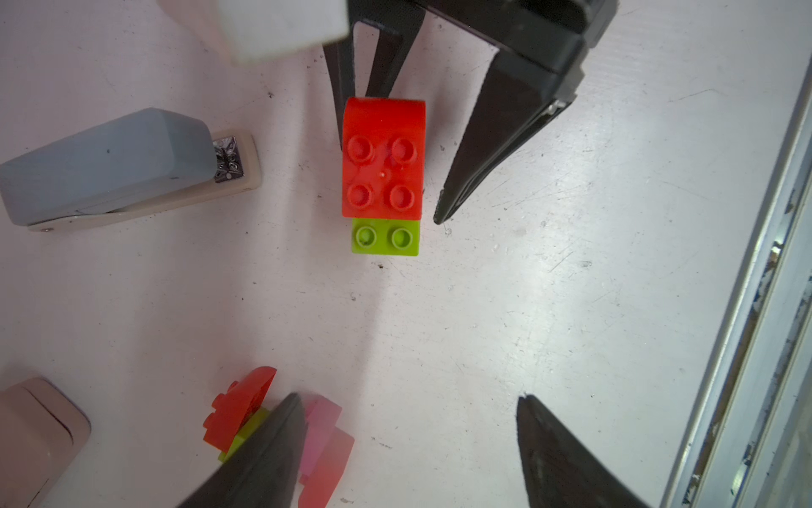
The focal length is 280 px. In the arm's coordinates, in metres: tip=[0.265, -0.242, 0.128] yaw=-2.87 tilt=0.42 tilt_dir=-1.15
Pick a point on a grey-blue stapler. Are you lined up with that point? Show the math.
Grey-blue stapler: pixel (109, 167)
Where the gripper would land: (417, 313)
Error right in the picture: about -0.163 m
Error up in the picture: about 0.090 m
Picture right, in the arm's axes = (cos(yaw), sin(yaw)) = (cos(-2.87), sin(-2.87)) = (-0.963, -0.268)
Picture up, in the arm's axes = (-sin(yaw), cos(yaw)) = (0.268, -0.963)
Move = error right * picture right + error up * picture up = -0.163 * (-0.963, -0.268) + 0.090 * (0.268, -0.963) = (0.181, -0.043) m
Goal = tip + move = (0.265, -0.242) + (0.181, -0.043) = (0.446, -0.285) m
Length of the move = sqrt(0.181^2 + (-0.043)^2) = 0.186 m
Lined up (within 0.02 m)? 0.186 >= 0.02, so no
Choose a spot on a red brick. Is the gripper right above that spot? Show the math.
Red brick: pixel (382, 159)
Where the gripper would land: (417, 313)
Error right in the picture: about -0.012 m
Error up in the picture: about 0.085 m
Picture right, in the arm's axes = (cos(yaw), sin(yaw)) = (cos(-2.87), sin(-2.87)) = (-0.963, -0.268)
Picture up, in the arm's axes = (-sin(yaw), cos(yaw)) = (0.268, -0.963)
Move = error right * picture right + error up * picture up = -0.012 * (-0.963, -0.268) + 0.085 * (0.268, -0.963) = (0.034, -0.079) m
Goal = tip + move = (0.265, -0.242) + (0.034, -0.079) = (0.299, -0.321) m
Length of the move = sqrt(0.034^2 + (-0.079)^2) = 0.086 m
Lined up (within 0.02 m)? 0.086 >= 0.02, so no
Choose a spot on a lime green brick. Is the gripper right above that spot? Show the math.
Lime green brick: pixel (385, 237)
Where the gripper would land: (417, 313)
Error right in the picture: about -0.012 m
Error up in the picture: about 0.054 m
Picture right, in the arm's axes = (cos(yaw), sin(yaw)) = (cos(-2.87), sin(-2.87)) = (-0.963, -0.268)
Picture up, in the arm's axes = (-sin(yaw), cos(yaw)) = (0.268, -0.963)
Move = error right * picture right + error up * picture up = -0.012 * (-0.963, -0.268) + 0.054 * (0.268, -0.963) = (0.026, -0.049) m
Goal = tip + move = (0.265, -0.242) + (0.026, -0.049) = (0.291, -0.291) m
Length of the move = sqrt(0.026^2 + (-0.049)^2) = 0.055 m
Lined up (within 0.02 m)? 0.055 >= 0.02, so no
